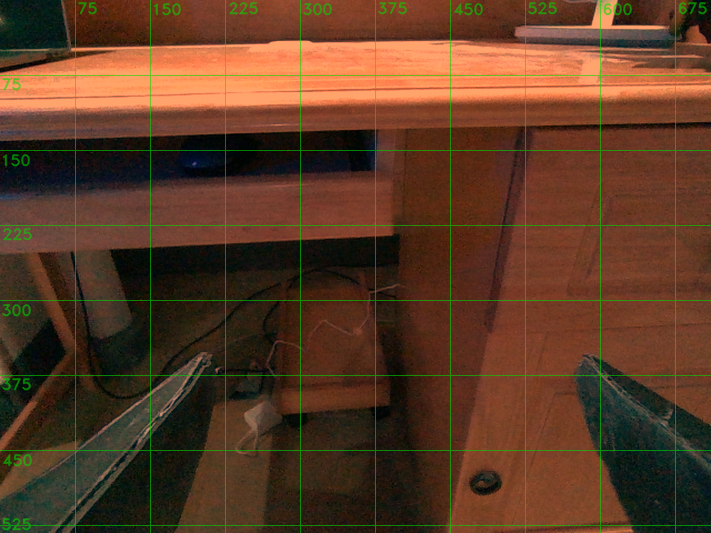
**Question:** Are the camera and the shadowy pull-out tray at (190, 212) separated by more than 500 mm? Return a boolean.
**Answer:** False

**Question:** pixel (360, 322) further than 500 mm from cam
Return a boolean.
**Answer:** True

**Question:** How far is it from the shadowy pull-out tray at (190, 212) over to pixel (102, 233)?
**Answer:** 68 mm

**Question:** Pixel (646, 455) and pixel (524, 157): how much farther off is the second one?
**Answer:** 255 mm

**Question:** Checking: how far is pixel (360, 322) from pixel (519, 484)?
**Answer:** 546 mm

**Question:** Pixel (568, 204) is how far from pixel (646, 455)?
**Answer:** 312 mm

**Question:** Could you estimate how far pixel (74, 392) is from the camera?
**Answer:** 1022 mm

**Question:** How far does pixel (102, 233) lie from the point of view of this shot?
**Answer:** 330 mm

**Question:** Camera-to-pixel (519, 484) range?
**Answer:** 563 mm

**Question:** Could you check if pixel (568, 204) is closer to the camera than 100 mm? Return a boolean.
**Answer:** False

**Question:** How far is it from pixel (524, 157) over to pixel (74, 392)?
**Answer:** 1106 mm

